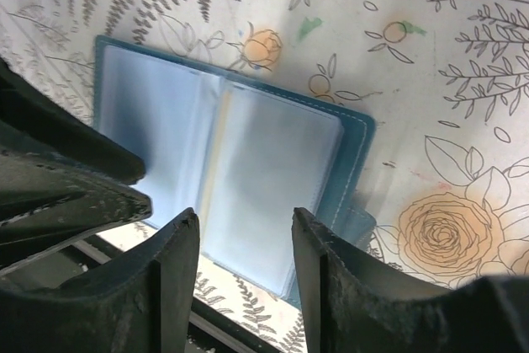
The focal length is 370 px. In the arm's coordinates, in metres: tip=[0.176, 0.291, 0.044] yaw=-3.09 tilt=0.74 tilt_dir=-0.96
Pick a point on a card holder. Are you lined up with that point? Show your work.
Card holder: at (252, 150)
Where the gripper would land, going straight down: (280, 189)
Error right in the image ≈ -0.015 m
Error up in the image ≈ 0.019 m
Image right, in the arm's axes = (cos(yaw), sin(yaw)) = (cos(-3.09), sin(-3.09)) = (-0.999, -0.052)
Image up, in the arm's axes = (-sin(yaw), cos(yaw)) = (0.052, -0.999)
Move = error right × image right + error up × image up = -0.015 × (-0.999, -0.052) + 0.019 × (0.052, -0.999) = (0.016, -0.018) m
New position = tip + move = (0.176, 0.291) + (0.016, -0.018) = (0.192, 0.273) m
Distance to move = √(0.016² + (-0.018)²) = 0.024 m
Lined up (within 0.02 m)? 0.024 ≥ 0.02, so no
